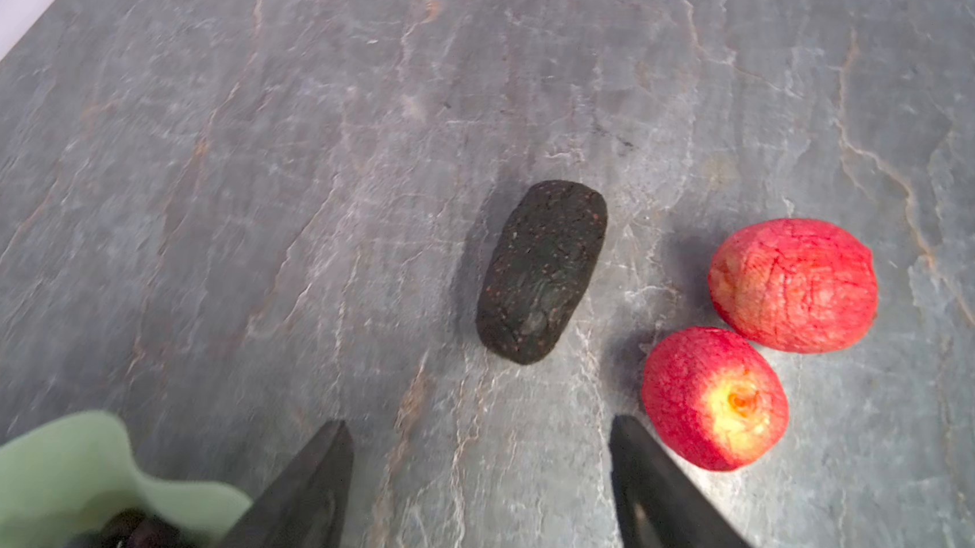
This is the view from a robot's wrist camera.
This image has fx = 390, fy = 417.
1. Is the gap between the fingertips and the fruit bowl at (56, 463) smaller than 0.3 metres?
Yes.
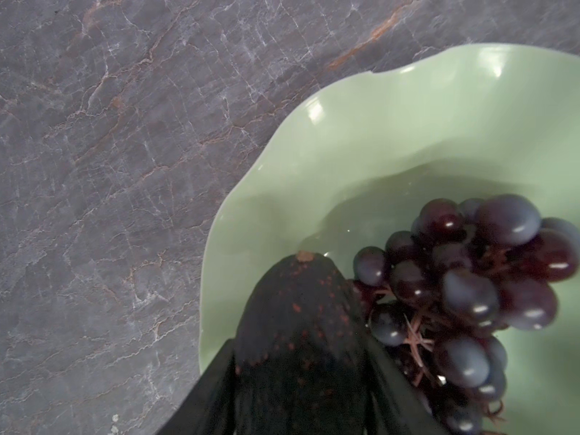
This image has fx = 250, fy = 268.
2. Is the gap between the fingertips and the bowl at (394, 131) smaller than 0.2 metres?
Yes.
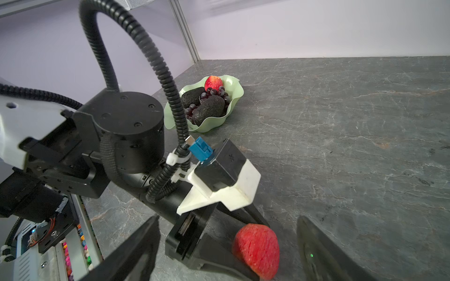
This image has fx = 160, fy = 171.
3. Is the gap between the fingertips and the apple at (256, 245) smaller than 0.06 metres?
No.
